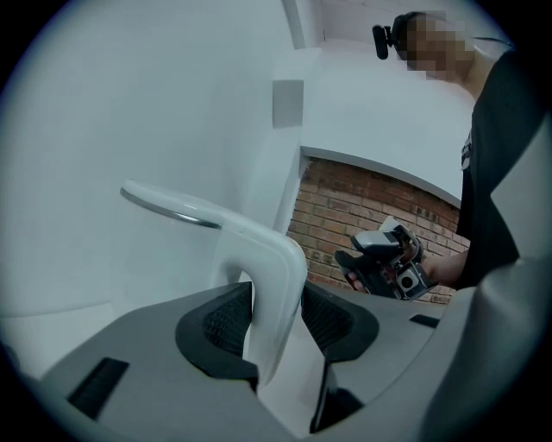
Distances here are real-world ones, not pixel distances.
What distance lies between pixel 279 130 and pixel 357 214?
1.789 ft

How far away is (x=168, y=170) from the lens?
0.210 m

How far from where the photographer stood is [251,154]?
46.4cm

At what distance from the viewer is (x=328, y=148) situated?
512mm

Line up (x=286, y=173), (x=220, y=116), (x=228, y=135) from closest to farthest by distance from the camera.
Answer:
(x=220, y=116) → (x=228, y=135) → (x=286, y=173)

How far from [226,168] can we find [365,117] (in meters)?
0.698

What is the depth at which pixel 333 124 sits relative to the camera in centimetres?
51.0

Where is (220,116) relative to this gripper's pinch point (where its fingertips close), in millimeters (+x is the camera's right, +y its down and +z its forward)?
(-150, -323, 165)

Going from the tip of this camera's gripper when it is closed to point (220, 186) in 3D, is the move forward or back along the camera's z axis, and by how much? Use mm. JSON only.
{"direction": "forward", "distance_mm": 259}

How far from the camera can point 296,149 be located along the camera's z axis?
51.6 centimetres

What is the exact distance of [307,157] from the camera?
651mm

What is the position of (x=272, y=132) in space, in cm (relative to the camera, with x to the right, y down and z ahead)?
(-0.7, -40.3, 53.7)

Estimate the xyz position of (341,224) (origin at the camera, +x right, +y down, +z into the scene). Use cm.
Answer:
(32.2, 2.2, 59.1)

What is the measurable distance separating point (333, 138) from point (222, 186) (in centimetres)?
52.1

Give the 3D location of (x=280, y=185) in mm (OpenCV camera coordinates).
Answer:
(24, -135, 500)

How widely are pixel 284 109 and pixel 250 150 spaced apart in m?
0.264

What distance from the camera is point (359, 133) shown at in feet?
1.560

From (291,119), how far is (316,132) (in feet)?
0.431

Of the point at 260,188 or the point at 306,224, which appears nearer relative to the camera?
the point at 260,188

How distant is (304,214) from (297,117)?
453mm

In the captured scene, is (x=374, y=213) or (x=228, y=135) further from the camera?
(x=374, y=213)

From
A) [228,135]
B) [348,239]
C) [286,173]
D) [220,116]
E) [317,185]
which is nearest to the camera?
[220,116]

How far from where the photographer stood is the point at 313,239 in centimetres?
61.7

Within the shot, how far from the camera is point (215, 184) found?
1.138 feet

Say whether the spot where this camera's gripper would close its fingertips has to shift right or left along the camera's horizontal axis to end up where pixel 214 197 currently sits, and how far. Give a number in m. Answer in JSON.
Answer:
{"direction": "left", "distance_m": 0.184}

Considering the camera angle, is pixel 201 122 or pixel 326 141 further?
pixel 326 141

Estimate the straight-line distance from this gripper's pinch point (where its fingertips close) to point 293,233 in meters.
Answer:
0.544
